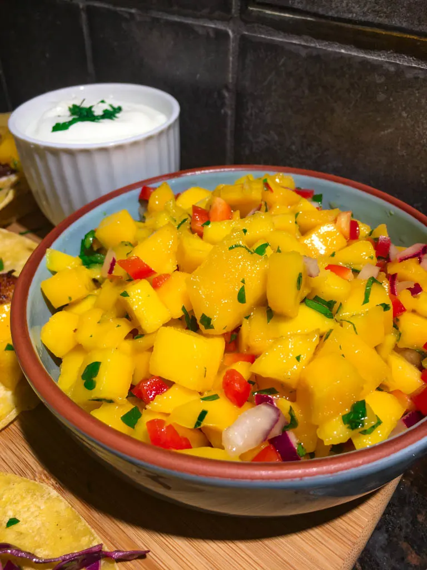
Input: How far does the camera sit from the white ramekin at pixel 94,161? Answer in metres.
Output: About 0.310 metres from the camera.
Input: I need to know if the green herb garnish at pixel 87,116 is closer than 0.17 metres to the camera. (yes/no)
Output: no
